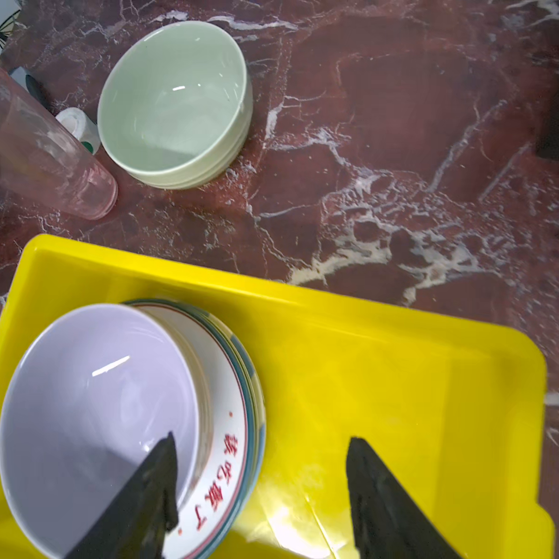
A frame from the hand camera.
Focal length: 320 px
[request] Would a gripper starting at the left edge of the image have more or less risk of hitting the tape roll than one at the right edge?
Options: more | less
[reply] more
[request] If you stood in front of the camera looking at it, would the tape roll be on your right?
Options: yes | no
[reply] yes
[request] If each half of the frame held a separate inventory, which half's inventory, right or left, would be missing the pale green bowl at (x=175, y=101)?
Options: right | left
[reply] right
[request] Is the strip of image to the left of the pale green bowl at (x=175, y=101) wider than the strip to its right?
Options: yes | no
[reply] no
